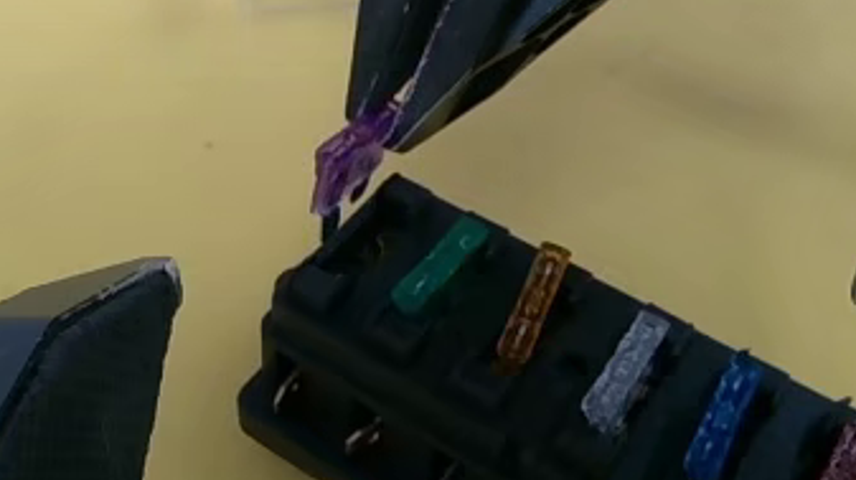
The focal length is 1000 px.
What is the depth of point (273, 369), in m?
0.17
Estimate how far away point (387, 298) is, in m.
0.16
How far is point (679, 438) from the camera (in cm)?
14.6
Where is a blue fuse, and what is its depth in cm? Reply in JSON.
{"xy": [715, 440], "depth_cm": 14.0}
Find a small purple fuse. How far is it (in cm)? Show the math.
Position in the image: (349, 161)
Endpoints: (313, 194), (398, 109)
Size in the image = sqrt((398 - 313)**2 + (194 - 109)**2) = 120 px
Physical size ~ 2.0 cm
Depth = focal length * physical size / size in the image = 1000 * 2.0 / 120 = 16.7 cm
